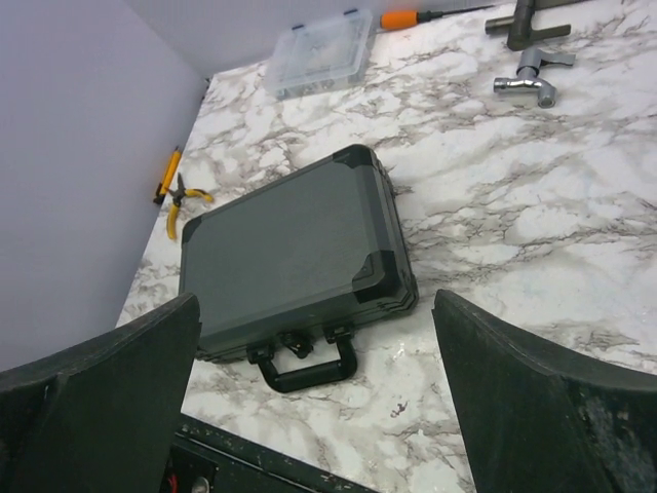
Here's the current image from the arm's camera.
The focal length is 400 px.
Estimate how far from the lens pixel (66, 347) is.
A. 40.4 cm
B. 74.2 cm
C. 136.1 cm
B

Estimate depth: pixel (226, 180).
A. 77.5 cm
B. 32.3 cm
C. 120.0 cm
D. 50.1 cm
A

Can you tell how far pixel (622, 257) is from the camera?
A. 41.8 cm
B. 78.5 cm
A

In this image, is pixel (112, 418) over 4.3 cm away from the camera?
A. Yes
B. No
A

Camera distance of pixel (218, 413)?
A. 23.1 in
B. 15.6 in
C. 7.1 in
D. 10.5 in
A

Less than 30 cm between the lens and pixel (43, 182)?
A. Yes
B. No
B

